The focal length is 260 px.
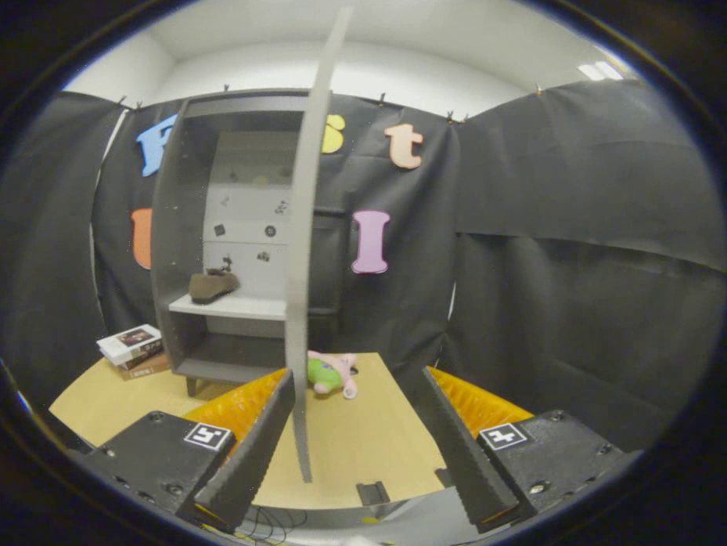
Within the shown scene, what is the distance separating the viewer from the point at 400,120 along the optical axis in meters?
1.085

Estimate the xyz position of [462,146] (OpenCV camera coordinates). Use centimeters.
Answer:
(53.5, -77.3, 114.2)

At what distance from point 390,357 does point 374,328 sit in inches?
8.86

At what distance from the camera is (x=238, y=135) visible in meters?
0.691

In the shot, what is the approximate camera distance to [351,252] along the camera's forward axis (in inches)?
43.64

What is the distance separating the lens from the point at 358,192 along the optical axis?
1.069 metres

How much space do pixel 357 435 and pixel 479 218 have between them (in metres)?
1.087

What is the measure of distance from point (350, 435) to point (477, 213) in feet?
3.666

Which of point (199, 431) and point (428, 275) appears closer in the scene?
point (199, 431)

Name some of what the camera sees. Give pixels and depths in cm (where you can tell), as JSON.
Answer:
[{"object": "wooden table", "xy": [360, 436], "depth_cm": 50.9}, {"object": "shoe cabinet", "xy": [174, 225], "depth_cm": 52.0}, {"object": "pale shelf", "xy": [235, 307], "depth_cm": 55.8}, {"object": "cabinet door", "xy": [306, 248]}]

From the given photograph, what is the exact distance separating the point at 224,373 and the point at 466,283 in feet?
3.560

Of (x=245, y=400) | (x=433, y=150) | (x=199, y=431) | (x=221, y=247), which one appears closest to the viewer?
(x=199, y=431)

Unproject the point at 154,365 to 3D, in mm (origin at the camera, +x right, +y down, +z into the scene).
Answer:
(-709, 355, 600)

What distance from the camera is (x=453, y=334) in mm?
1228

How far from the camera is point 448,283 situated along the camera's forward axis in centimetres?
125.2

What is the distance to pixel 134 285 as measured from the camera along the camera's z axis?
800 mm

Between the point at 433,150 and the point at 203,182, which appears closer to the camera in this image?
the point at 203,182

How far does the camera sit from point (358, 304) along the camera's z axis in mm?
1164
